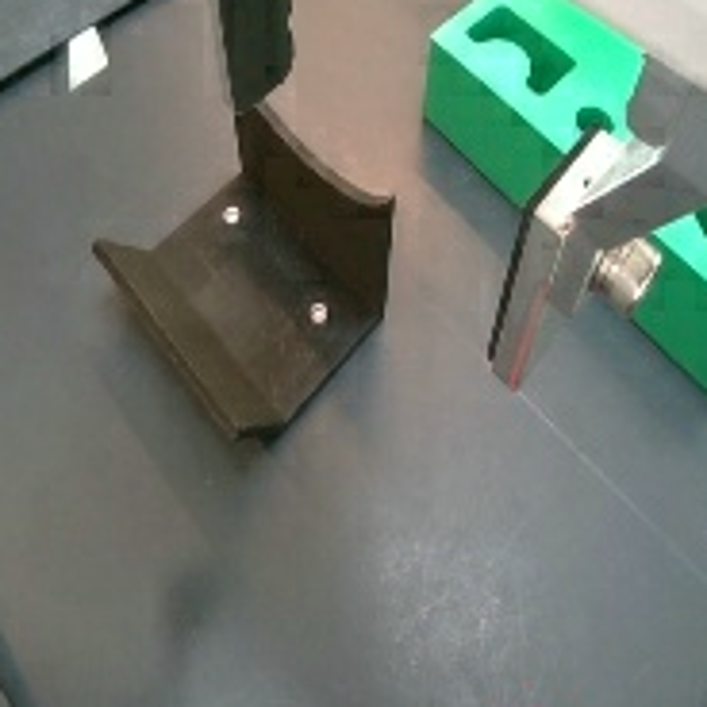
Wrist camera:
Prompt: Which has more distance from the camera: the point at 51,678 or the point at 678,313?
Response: point at 678,313

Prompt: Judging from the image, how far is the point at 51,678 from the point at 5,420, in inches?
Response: 4.2

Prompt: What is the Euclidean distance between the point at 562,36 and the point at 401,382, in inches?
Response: 7.9

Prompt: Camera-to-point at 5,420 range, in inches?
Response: 12.4

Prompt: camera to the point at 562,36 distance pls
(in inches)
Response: 14.7

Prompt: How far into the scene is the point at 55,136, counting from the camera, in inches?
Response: 15.7

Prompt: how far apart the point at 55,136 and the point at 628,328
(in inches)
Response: 14.9

